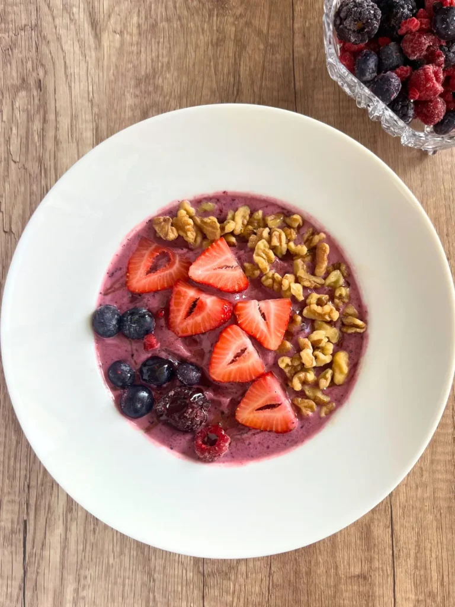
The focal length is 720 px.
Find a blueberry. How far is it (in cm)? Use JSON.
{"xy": [137, 323], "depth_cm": 38.2}
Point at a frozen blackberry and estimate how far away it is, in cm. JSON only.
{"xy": [183, 408], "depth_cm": 37.9}
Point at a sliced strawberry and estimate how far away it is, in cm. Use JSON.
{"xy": [196, 310], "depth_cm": 38.6}
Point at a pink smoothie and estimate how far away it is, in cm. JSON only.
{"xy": [206, 341], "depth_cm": 39.5}
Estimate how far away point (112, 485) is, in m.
0.38
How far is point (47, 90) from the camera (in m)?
0.40
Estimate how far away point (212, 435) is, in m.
0.39
